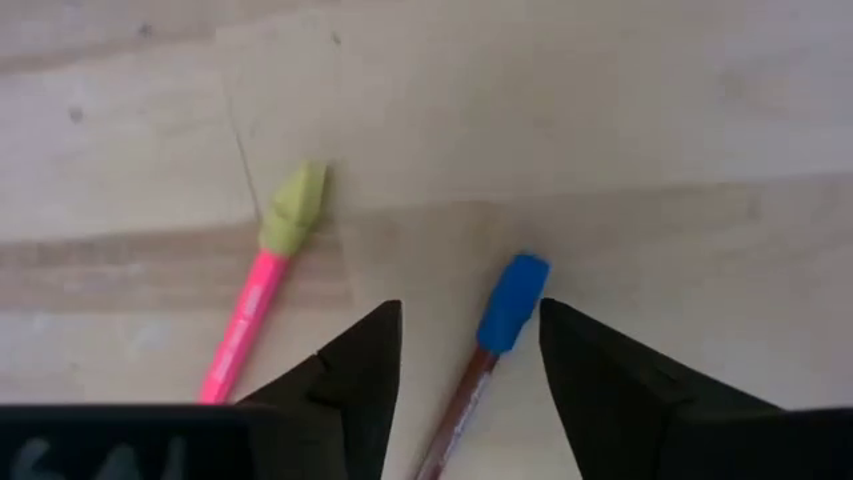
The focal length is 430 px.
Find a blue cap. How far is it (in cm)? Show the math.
Pixel: (520, 287)
Edge pixels: (491, 293), (530, 313)
Size in pixels = √((530 - 491)² + (313 - 293)²) = 44 px
True size ≈ 1.1 cm
Depth = focal length × true size / size in pixels = 430 × 1.1 / 44 = 10.8 cm
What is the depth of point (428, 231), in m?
0.11
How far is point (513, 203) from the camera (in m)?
0.11
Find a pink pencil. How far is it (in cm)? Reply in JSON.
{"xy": [291, 215], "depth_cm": 11.2}
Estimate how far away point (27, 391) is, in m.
0.15
